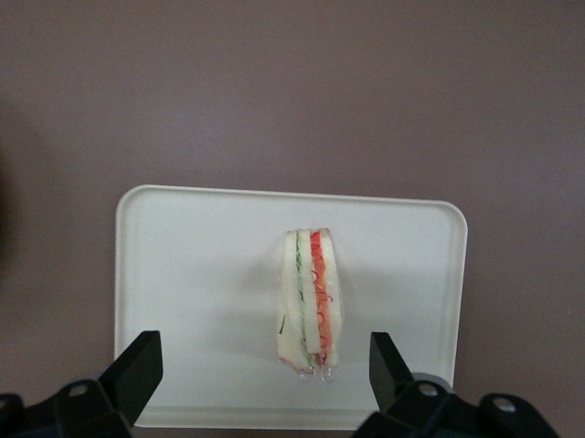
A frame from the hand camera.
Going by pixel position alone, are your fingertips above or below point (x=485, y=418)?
Above
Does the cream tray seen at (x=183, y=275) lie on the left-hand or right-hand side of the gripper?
Left
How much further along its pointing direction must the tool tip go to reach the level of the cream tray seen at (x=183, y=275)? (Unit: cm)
~21.9 centimeters
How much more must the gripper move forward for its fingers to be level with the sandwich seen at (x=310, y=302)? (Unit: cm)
~16.2 centimeters
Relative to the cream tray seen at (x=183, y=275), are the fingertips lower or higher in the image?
Lower
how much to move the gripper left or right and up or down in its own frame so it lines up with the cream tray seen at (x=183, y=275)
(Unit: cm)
Left: 10.8 centimeters and down: 4.0 centimeters
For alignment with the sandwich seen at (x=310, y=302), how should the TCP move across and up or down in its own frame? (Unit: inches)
Right: 1.1 inches and down: 1.9 inches
